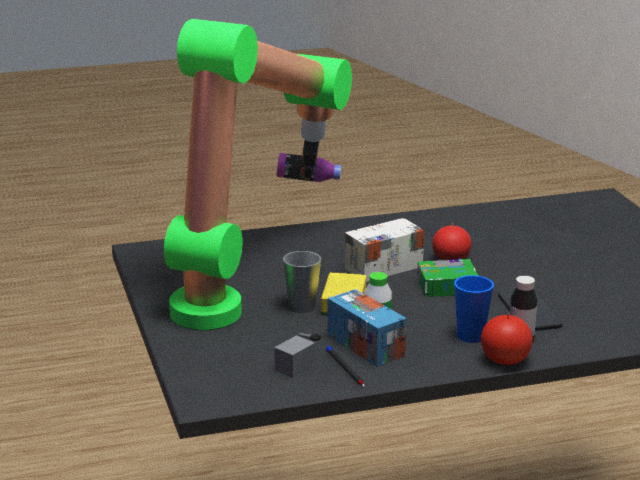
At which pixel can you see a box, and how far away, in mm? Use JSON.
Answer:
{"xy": [384, 248], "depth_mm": 2457}

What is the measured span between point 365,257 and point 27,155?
128.69 inches

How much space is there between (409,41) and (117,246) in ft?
12.812

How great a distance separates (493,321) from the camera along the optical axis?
216.5cm

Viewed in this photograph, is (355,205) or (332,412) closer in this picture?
(332,412)

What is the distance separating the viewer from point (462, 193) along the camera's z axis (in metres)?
5.066

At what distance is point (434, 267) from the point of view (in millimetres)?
2439

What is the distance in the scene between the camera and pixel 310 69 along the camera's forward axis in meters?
2.433

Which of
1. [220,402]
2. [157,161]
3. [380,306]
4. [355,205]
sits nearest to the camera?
[220,402]

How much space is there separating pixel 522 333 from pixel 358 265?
1.391 ft

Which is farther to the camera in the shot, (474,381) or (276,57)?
(276,57)

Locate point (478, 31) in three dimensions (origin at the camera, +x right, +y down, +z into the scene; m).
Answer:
(0.700, -0.920, 5.854)

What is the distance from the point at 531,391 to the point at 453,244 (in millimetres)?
1330

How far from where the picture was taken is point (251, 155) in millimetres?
5436

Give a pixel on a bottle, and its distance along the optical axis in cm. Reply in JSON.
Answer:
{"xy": [524, 302], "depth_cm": 220.8}

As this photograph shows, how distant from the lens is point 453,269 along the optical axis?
2.431 metres

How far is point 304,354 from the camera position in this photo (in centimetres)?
214.4

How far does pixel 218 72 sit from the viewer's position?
218.3 centimetres

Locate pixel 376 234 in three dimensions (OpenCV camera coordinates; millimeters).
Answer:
(105, -10, 2472)
